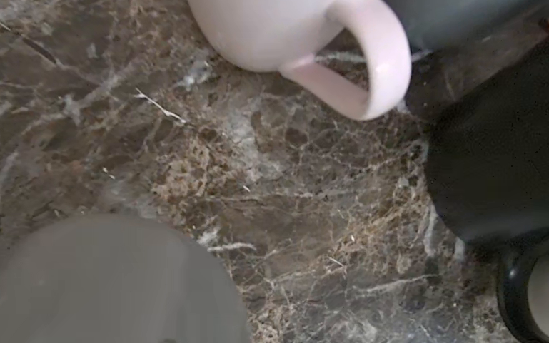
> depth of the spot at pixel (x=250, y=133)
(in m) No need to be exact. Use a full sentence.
Looking through the camera, the spot at pixel (x=250, y=133) is about 0.23m away.
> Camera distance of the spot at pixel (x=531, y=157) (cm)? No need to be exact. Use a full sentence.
The z-distance from the camera to the spot at pixel (x=531, y=157) is 17cm.
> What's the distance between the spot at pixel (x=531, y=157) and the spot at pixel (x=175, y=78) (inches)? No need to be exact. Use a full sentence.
Measured point to point, the spot at pixel (x=531, y=157) and the spot at pixel (x=175, y=78) are 6in apart.
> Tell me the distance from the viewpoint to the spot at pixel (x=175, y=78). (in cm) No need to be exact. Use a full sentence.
The spot at pixel (x=175, y=78) appears at a camera distance of 23cm.
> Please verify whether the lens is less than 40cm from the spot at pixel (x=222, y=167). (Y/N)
Y
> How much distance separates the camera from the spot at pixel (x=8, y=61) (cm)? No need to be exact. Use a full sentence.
The spot at pixel (x=8, y=61) appears at a camera distance of 22cm.
